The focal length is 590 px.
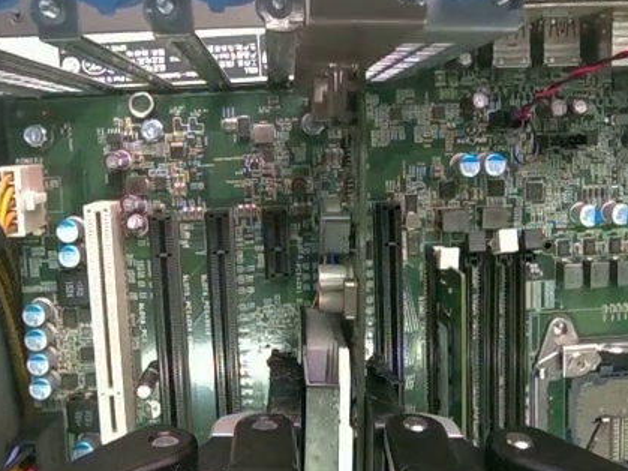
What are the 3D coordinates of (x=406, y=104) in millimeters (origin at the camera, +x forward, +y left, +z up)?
(216, -34, 49)

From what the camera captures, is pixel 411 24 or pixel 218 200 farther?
pixel 218 200

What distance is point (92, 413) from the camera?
8.72 inches

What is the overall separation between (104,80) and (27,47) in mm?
65

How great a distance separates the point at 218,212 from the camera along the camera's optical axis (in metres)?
0.211

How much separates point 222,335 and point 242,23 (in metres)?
0.141

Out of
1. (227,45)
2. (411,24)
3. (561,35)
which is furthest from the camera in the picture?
(561,35)

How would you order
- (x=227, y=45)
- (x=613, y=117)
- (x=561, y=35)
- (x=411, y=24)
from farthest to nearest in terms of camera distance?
(x=613, y=117) → (x=561, y=35) → (x=227, y=45) → (x=411, y=24)

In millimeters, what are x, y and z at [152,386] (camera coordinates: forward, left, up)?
(218, 59, -55)

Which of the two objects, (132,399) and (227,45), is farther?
(132,399)

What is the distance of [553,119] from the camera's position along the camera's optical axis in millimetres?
218

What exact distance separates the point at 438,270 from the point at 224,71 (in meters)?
0.103

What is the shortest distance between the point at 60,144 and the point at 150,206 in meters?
0.039

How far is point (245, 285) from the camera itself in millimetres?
222

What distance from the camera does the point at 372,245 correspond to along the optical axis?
0.721 feet

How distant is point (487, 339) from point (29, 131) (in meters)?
0.186

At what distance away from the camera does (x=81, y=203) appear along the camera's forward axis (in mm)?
213

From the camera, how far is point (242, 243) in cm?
22.0

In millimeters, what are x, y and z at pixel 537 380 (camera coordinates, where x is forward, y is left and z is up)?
(234, -87, -56)

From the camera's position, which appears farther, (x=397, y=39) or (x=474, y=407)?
(x=474, y=407)

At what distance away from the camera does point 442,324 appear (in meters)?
0.216

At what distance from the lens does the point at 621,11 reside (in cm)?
18.4

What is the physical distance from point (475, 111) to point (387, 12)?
123mm
